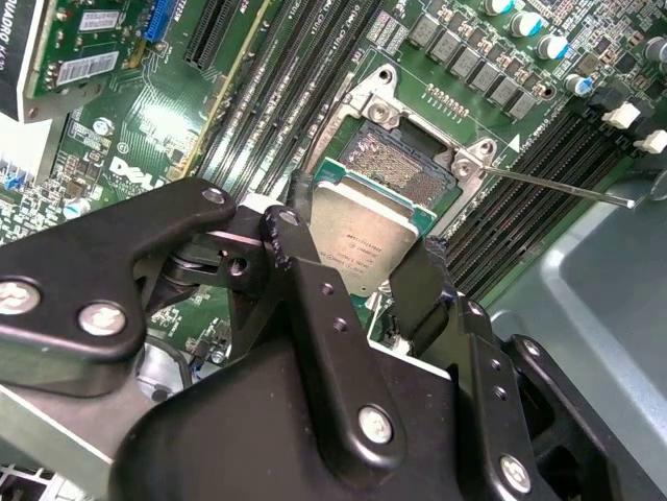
Input: camera to point (x=144, y=37) longer than camera to point (x=72, y=84)? (yes/no)
Output: yes
Input: Estimate the camera's range to the flat square cpu at (x=360, y=231). Use centimetres. Answer in a sentence.
Output: It's about 14.7 cm away.
Input: Report the point-to-point distance between the flat square cpu at (x=360, y=231) and point (x=463, y=86). Use centimetres. Answer in a sentence.
Output: That's roughly 8.0 cm.
Input: Judging by depth only, is point (x=463, y=86) nearer to the viewer than point (x=89, y=472)? (yes/no)
Output: no
Input: Say how far point (x=397, y=283) is from point (x=101, y=24). Use centimetres. Answer in a sentence.
Output: I'd say 12.5 cm.
Input: How much farther off is point (x=397, y=283) than point (x=101, y=24) in centimetres? Tell me briefly.
Output: 3.1 cm, approximately.
Input: I want to know how far point (x=72, y=84) is from point (x=89, y=472). Use centimetres. Tell me briefly.
Output: ~11.4 cm
